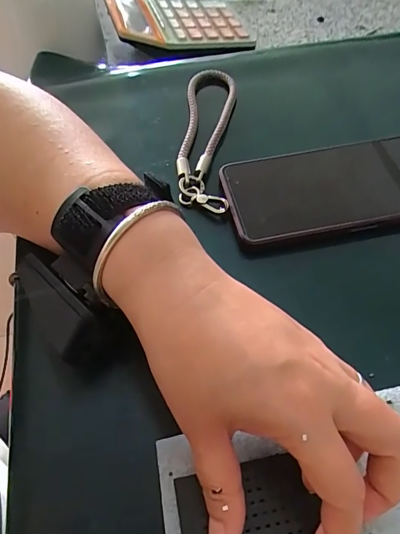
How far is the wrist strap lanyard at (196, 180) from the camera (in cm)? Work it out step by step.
Endpoints: (212, 69), (202, 207)
True size ≈ 12.2 cm
Size in pixels = √((212 - 202)² + (207 - 69)²) = 138 px
Focal length ≈ 380 px
Depth = focal length × true size / size in pixels = 380 × 12.2 / 138 = 33.6 cm
